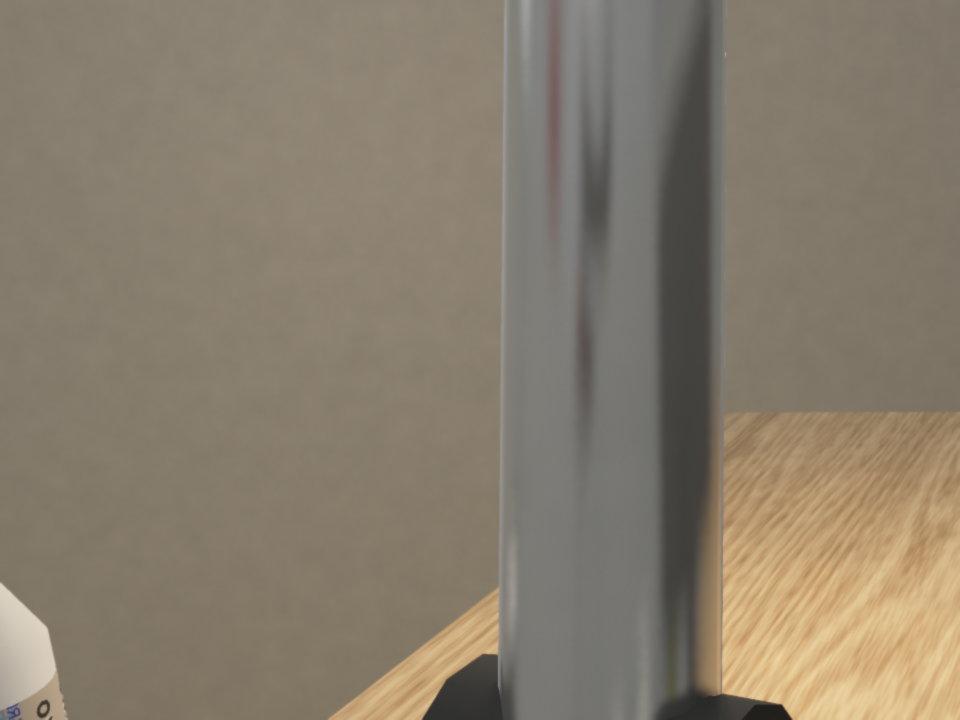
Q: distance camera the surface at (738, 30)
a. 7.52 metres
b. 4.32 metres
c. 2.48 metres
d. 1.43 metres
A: c. 2.48 metres
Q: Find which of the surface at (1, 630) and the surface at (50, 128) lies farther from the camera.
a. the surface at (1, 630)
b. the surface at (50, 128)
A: b. the surface at (50, 128)
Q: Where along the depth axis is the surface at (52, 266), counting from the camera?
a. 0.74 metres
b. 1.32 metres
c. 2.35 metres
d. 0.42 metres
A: c. 2.35 metres
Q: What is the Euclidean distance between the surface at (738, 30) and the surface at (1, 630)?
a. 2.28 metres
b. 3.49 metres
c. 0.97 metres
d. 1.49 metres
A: a. 2.28 metres
